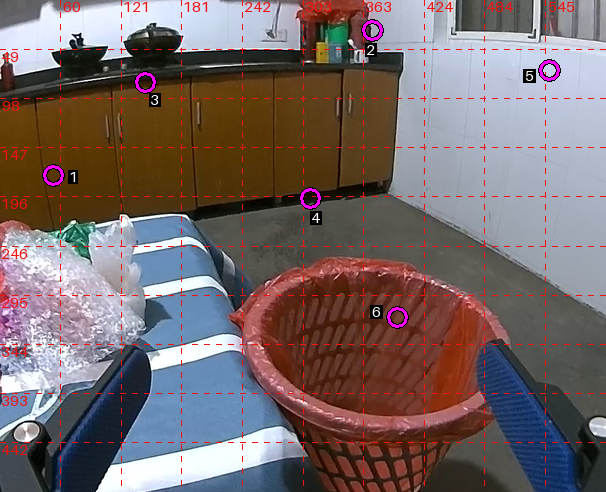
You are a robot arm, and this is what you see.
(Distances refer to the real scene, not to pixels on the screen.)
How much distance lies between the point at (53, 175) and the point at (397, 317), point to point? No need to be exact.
About 1.7m
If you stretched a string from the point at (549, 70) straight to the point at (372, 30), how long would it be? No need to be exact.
About 1.3m
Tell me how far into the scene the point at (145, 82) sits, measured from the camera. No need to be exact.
About 1.6m
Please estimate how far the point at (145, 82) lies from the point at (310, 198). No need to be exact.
About 1.1m
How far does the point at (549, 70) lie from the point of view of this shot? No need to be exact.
About 1.2m
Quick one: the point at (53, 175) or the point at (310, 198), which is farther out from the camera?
The point at (310, 198)
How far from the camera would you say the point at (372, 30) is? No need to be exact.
About 2.2m
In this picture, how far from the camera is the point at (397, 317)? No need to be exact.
About 0.5m
